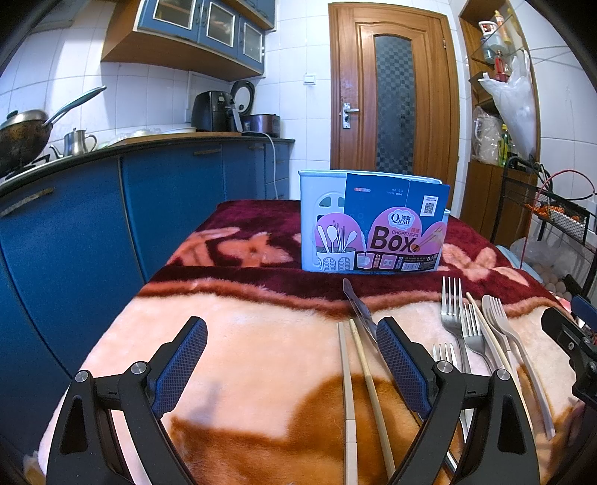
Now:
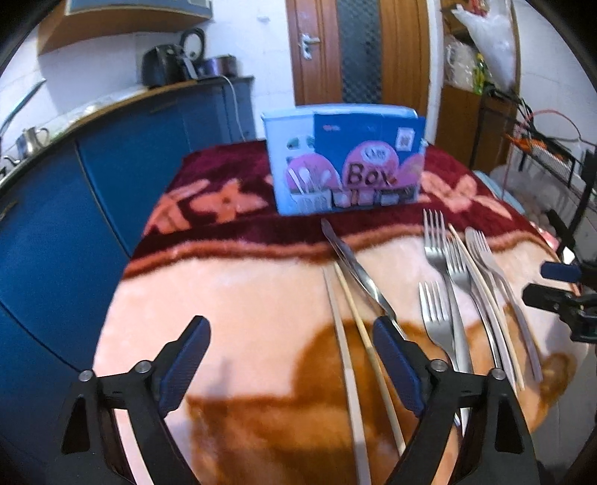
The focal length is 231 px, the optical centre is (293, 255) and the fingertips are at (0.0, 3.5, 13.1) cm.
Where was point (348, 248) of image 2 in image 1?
[365, 307]
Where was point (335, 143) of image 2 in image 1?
[364, 206]
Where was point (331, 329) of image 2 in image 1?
[338, 381]
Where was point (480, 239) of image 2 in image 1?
[496, 306]
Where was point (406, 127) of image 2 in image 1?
[432, 195]
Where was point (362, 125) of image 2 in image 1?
[390, 189]
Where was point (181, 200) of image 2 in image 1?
[210, 241]
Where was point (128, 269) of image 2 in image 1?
[145, 288]
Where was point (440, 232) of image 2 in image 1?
[457, 298]
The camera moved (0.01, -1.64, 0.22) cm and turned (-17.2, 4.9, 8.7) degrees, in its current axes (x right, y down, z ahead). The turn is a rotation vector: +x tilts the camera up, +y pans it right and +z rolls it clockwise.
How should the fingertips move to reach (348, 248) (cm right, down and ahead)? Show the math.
Match in image 1: (365, 307)
Lens distortion: too large to triangulate
Depth ≈ 19.7 cm
Right of the camera = (x - centre x) · depth / focal length = (348 - 293) · 19.7 / 231 = 4.7 cm
Down from the camera = (y - centre y) · depth / focal length = (248 - 255) · 19.7 / 231 = -0.6 cm
From the fingertips = (right, down, depth) - fingertips = (4.7, -0.6, 19.7) - (0.0, 3.5, 13.1) = (4.7, -4.1, 6.6) cm
Between the fingers? no
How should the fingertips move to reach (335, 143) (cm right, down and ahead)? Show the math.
Match in image 1: (364, 206)
Lens distortion: too large to triangulate
Depth ≈ 19.2 cm
Right of the camera ≈ 3.8 cm
Down from the camera ≈ -10.2 cm
From the fingertips = (right, down, depth) - fingertips = (3.8, -10.2, 19.2) - (0.0, 3.5, 13.1) = (3.8, -13.7, 6.1) cm
Between the fingers? no
